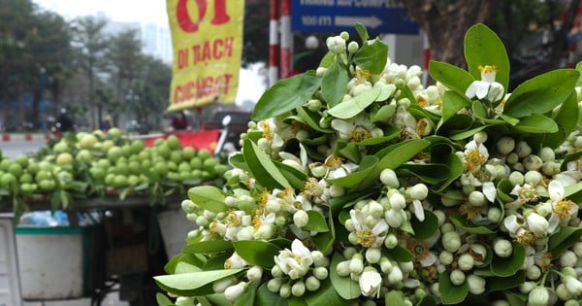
The spot at pixel (363,109) — depth?
38.2 inches.
Give me the range from the camera to the green leaf at (192,282).
38.2 inches.
Depth to the spot at pixel (523,140), please.
39.0 inches.
From the camera, how far is the spot at pixel (220,237)?
40.6 inches.
For this image, is the spot at pixel (307,202) less than 22 inches away from the camera? (Y/N)
N.
